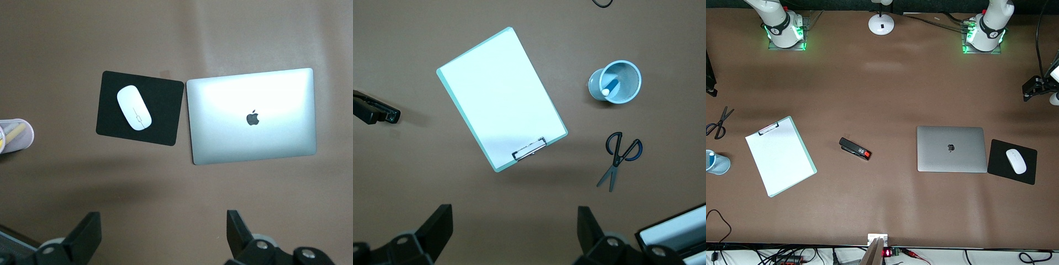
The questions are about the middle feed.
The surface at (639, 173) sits twenty-two inches from the camera.
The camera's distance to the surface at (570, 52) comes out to twenty-one inches.
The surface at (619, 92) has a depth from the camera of twenty inches.
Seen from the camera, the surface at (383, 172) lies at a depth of twenty-three inches.
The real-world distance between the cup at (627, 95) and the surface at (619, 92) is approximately two inches.
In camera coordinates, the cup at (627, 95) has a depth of nineteen inches.
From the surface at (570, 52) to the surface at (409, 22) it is sixteen inches.
